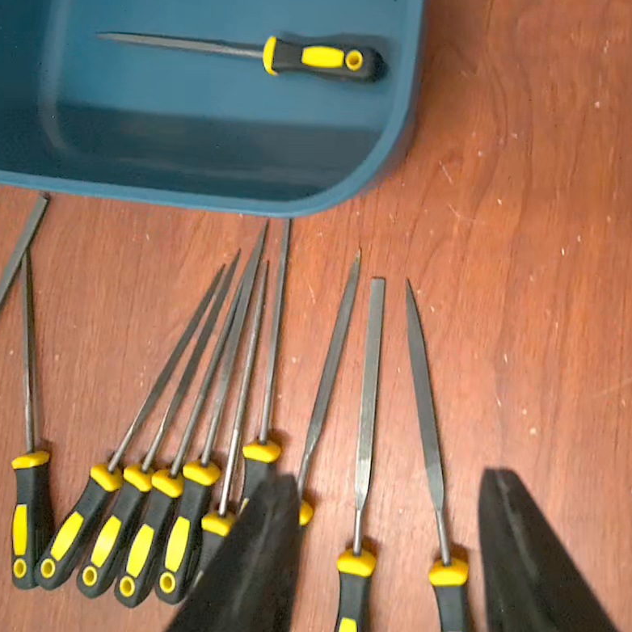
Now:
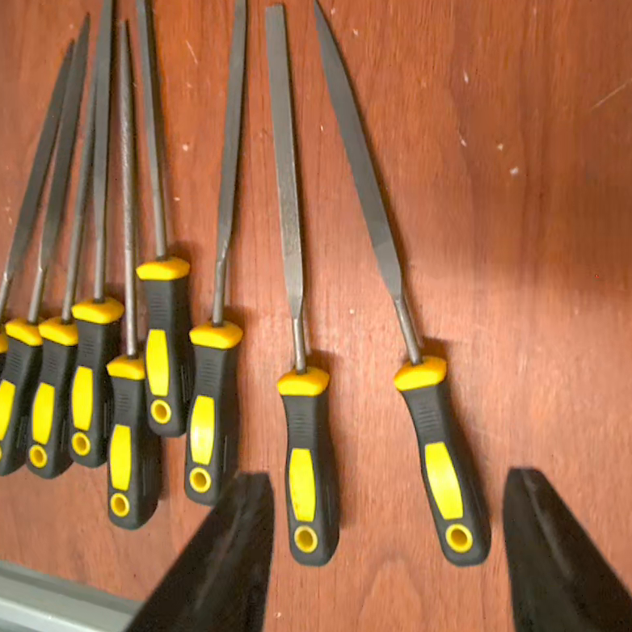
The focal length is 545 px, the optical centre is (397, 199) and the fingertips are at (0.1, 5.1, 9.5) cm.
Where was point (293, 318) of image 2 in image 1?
[356, 509]
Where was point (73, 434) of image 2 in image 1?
[163, 573]
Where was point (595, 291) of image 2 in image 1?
[581, 531]
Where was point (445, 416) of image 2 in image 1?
[463, 611]
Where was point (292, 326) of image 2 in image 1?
[355, 515]
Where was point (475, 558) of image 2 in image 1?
out of view
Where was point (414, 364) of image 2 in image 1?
[444, 565]
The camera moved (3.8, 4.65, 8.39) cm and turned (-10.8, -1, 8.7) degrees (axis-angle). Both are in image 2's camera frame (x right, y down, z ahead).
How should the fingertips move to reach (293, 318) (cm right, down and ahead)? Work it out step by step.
Same point in image 1: (356, 509)
Lens distortion: small
With the camera's turn undone = (356, 509) rotated by (10.8, 1, -8.7) degrees = (405, 387)
Parallax in x = 405 - 293 = 112 px
Pixels from centre = 405 - 397 = 8 px
Depth = (focal length × move right - pixels from centre × move ahead) / parallax = (545 × 3.8 - 8 × 8.39) / 112 = (2071 - 67.12) / 112 = 2003.88 / 112 = 17.9 cm
Right of the camera ≈ -3.4 cm
Down from the camera ≈ 3.6 cm
Offset = (right, down, depth) - fingertips = (-3.4, 3.6, 17.9) - (0.1, 5.1, 9.5) = (-3.5, -1.5, 8.4) cm
Between the fingers? no
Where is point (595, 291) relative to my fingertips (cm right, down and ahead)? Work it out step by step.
Same point in image 1: (581, 531)
Lens distortion: small, but non-square pixels can throw off triangulation
Depth by eye ≈ 16.6 cm
Right of the camera ≈ 6.1 cm
Down from the camera ≈ 2.6 cm
Offset = (right, down, depth) - fingertips = (6.1, 2.6, 16.6) - (0.1, 5.1, 9.5) = (6.0, -2.5, 7.1) cm
Between the fingers? no
